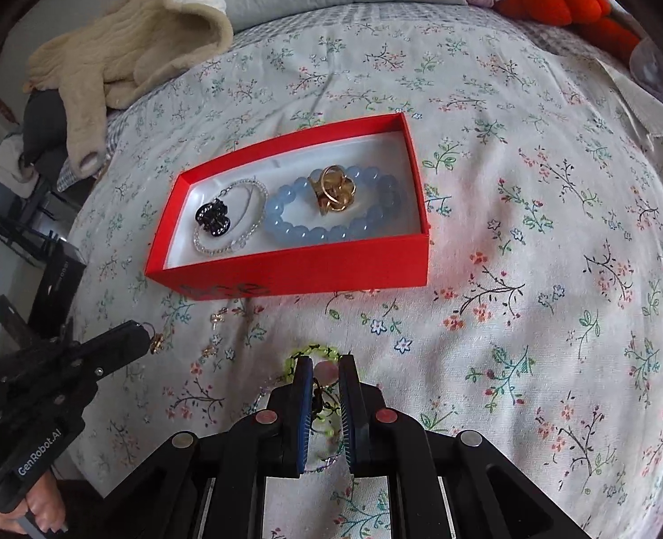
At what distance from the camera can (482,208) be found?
169mm

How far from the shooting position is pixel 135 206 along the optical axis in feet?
0.96

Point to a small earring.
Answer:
(156, 341)

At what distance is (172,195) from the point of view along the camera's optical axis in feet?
0.61

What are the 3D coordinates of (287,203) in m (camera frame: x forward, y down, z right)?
(0.164, -0.041, -0.026)

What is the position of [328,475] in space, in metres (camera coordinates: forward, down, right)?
(0.121, 0.113, -0.001)

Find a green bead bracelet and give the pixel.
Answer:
[314,353]

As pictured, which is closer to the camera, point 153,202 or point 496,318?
point 496,318

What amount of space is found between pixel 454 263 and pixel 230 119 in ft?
1.14

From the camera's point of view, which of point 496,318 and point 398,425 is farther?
point 496,318

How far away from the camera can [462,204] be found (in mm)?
175

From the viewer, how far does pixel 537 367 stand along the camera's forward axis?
4.69 inches

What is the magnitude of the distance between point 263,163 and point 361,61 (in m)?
0.26

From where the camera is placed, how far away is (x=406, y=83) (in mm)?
264

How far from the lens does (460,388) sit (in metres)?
0.13

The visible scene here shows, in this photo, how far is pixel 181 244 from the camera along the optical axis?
0.18 metres

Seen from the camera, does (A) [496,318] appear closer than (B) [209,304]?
Yes

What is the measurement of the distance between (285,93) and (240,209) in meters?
0.25

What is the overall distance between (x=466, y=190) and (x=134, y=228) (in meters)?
0.35
